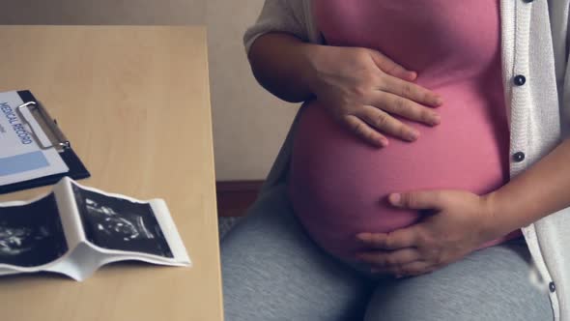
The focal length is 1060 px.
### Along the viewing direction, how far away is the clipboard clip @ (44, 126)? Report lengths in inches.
Maybe 56.7 inches.

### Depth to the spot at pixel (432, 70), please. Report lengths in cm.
Maybe 145.0 centimetres.

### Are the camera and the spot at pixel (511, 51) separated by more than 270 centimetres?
nope

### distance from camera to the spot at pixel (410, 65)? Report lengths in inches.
That's 58.1 inches.

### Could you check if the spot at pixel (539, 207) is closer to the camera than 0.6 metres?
nope

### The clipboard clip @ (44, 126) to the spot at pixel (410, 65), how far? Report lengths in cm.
Estimated: 50.8 centimetres.

